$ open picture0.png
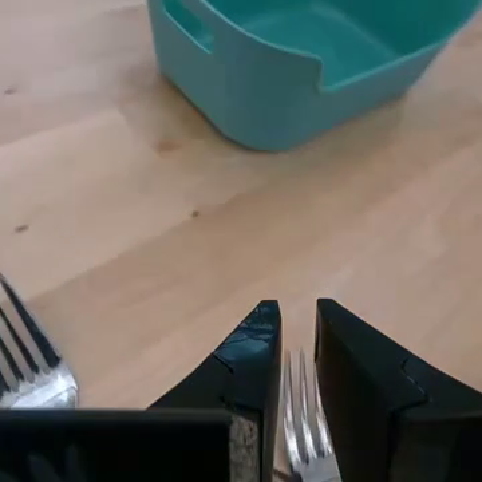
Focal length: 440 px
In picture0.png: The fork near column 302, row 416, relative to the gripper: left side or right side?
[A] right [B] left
[A]
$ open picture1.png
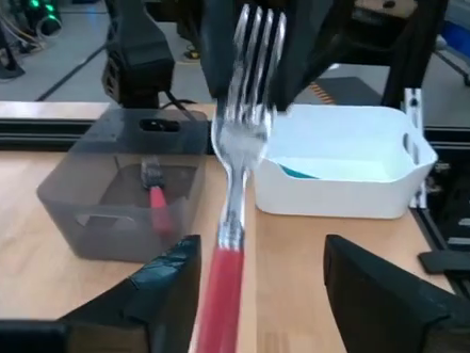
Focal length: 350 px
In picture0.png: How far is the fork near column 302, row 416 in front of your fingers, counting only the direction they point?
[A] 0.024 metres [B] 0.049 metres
[B]
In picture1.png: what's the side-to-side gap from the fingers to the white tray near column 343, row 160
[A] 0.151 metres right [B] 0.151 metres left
[A]
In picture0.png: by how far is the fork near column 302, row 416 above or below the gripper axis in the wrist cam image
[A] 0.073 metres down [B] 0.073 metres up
[A]
